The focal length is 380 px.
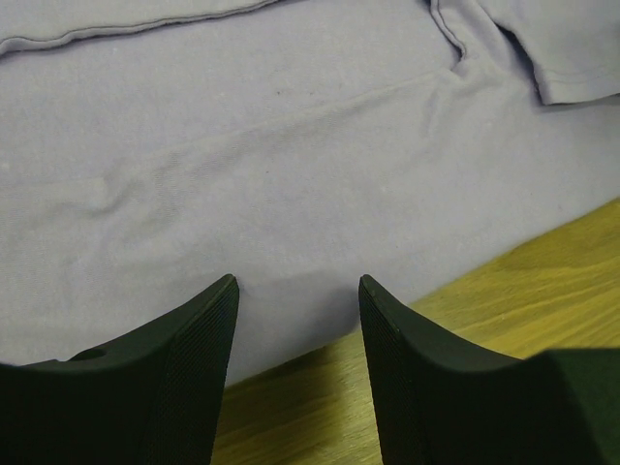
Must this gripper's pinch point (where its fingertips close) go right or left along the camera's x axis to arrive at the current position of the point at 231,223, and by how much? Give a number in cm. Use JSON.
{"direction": "left", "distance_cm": 2.8}

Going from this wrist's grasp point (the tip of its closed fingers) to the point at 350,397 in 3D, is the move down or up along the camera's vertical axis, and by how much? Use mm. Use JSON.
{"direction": "down", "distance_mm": 48}

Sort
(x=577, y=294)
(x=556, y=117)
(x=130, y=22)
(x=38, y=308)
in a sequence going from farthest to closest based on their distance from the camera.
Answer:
(x=556, y=117)
(x=577, y=294)
(x=130, y=22)
(x=38, y=308)

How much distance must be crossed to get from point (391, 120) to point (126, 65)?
0.404 ft

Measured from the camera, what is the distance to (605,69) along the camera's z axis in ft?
0.77

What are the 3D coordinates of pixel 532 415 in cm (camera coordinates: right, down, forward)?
(2.2, 1.7, 3.7)

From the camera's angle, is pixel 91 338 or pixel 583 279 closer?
pixel 91 338

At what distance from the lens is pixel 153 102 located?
0.532 feet

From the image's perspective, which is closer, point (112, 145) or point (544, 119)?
point (112, 145)

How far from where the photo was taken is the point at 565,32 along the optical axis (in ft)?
0.77

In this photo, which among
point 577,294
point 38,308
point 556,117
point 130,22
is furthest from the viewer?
point 556,117

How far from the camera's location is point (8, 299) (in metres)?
0.13

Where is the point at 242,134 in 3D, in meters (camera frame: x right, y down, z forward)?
(-0.031, -0.046, 0.168)

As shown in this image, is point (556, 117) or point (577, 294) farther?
point (556, 117)

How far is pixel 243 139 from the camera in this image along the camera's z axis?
0.552ft

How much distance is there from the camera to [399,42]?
19.9 centimetres

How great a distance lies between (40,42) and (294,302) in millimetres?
149

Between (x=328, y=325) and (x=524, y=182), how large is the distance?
5.10 inches

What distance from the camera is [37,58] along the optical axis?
0.15 meters

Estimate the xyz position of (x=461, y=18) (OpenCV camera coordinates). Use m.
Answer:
(0.085, -0.125, 0.215)

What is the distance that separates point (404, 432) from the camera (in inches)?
2.93

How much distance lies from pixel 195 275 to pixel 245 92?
86 millimetres

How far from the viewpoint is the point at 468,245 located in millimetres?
183

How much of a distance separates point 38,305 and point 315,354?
10.5cm

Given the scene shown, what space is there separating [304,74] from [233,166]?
0.06m

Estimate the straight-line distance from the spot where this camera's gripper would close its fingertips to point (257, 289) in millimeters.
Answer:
17

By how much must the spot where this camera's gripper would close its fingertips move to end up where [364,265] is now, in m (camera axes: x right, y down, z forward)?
(0.029, -0.006, 0.019)
